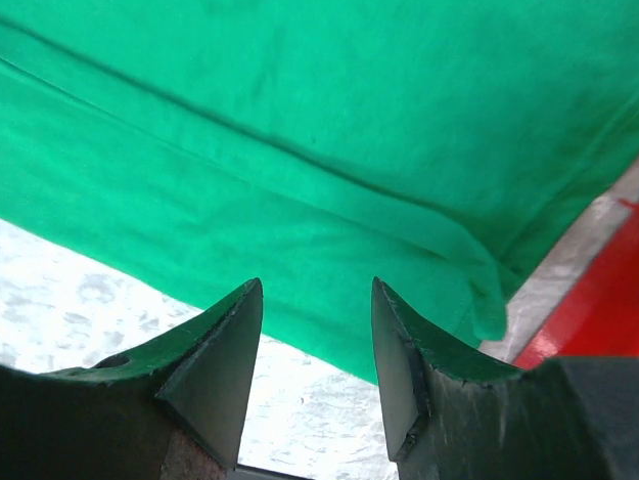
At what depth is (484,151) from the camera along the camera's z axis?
18.5 centimetres

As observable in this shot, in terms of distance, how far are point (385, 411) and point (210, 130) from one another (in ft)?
0.498

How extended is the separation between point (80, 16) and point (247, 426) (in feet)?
0.837

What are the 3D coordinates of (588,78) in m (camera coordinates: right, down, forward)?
(0.115, -0.069, 0.167)

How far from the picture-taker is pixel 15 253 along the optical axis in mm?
245

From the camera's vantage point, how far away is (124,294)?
24.6 centimetres

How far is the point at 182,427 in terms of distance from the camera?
7.3 centimetres

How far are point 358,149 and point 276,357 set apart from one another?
13.7 centimetres

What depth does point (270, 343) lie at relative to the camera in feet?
0.806

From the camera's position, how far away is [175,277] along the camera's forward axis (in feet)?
0.770

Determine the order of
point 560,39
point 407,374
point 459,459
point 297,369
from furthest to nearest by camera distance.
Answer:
point 297,369 → point 560,39 → point 407,374 → point 459,459

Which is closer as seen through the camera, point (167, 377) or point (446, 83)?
point (167, 377)

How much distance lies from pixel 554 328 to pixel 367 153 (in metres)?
0.136

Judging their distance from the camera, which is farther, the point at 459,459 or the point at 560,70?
the point at 560,70

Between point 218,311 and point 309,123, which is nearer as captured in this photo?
point 218,311

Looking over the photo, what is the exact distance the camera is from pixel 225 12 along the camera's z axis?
0.582 ft

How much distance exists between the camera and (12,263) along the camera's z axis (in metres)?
0.248

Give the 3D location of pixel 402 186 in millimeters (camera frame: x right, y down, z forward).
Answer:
(41, -26, 197)

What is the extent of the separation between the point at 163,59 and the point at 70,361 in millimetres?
211

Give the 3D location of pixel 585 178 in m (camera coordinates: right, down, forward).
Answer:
(0.124, -0.029, 0.182)

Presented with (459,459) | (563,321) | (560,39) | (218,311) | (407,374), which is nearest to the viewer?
(459,459)

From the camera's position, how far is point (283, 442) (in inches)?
10.94
